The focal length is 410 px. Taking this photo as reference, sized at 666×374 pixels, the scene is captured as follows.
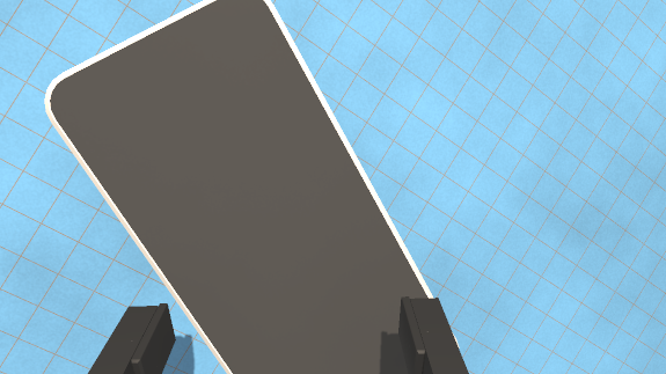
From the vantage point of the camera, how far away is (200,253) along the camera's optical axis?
125 mm

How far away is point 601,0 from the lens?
0.153 metres

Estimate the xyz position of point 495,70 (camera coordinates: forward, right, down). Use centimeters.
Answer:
(14.7, 5.8, -4.2)

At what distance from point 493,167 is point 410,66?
48 millimetres

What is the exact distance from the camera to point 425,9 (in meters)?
0.140

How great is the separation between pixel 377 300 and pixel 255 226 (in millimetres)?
48

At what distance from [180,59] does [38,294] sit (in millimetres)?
83

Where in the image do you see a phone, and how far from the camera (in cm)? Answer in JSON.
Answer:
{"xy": [246, 200], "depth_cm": 12.6}

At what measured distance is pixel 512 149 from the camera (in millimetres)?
152

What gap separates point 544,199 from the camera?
157 mm

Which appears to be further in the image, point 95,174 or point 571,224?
point 571,224

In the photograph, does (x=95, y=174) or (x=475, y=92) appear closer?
(x=95, y=174)

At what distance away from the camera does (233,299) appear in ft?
0.421

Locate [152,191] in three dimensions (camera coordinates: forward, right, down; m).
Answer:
(0.120, -0.053, 0.001)

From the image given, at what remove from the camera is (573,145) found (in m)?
0.157

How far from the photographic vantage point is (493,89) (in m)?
0.148

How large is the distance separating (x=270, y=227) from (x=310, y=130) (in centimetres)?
3.3
